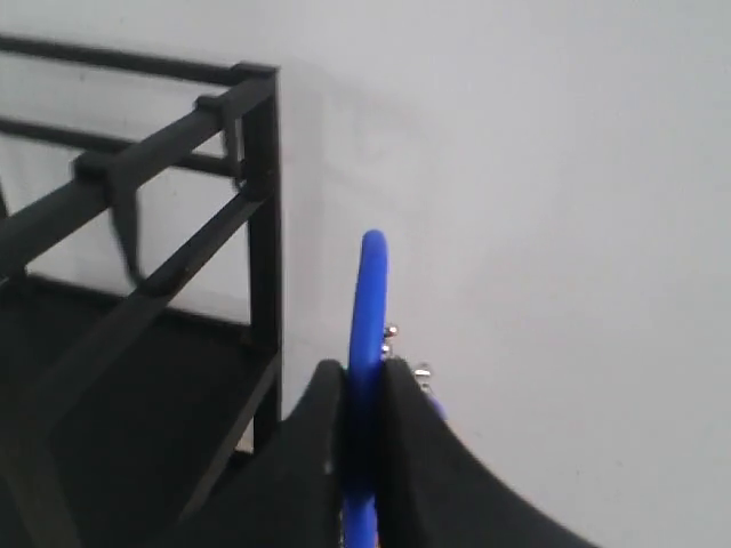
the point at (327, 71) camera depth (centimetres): 34.1
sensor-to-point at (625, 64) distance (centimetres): 28.9
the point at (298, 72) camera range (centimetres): 34.7
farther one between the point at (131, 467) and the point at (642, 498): point at (642, 498)
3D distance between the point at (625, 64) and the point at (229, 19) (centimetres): 22.7
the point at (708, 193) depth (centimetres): 30.6
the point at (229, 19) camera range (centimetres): 34.5
